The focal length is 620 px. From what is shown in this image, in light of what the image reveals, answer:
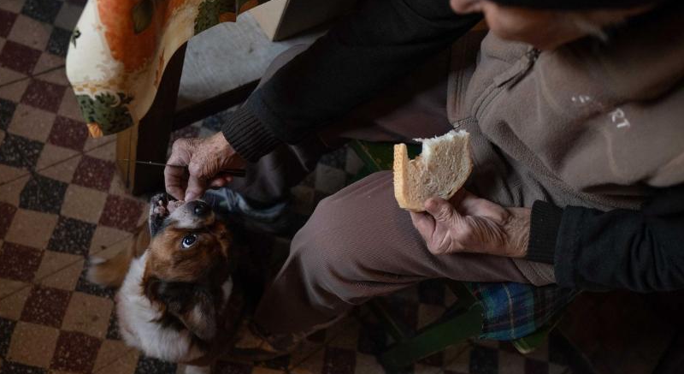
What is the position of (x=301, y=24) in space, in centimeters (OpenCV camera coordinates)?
(-11, -44, 168)

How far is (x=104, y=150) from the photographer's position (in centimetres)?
176

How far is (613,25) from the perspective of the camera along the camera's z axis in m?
0.76

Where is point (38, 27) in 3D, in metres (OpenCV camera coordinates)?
(-0.89, -0.47, 1.82)

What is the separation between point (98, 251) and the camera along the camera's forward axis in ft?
5.52

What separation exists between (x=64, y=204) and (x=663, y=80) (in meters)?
1.48

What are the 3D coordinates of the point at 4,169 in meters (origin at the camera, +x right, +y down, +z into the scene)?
(-0.91, -0.05, 1.68)

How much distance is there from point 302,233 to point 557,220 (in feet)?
1.60

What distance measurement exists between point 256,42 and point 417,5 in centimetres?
80

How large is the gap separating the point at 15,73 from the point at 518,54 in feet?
4.70

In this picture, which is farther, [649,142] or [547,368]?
[547,368]

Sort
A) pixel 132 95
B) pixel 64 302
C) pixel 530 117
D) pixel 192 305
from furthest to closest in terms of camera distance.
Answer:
pixel 64 302, pixel 192 305, pixel 530 117, pixel 132 95

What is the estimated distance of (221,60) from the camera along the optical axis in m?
1.71

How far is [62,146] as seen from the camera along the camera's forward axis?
173cm

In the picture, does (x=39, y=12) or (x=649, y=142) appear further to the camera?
(x=39, y=12)

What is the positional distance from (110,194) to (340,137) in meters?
0.80

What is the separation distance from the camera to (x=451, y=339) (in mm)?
1414

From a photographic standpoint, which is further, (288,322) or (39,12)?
(39,12)

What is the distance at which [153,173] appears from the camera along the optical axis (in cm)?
164

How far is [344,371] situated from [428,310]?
1.03 ft

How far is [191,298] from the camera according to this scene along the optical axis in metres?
1.30

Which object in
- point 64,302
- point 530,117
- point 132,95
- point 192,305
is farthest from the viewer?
point 64,302

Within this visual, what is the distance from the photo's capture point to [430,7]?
104 centimetres
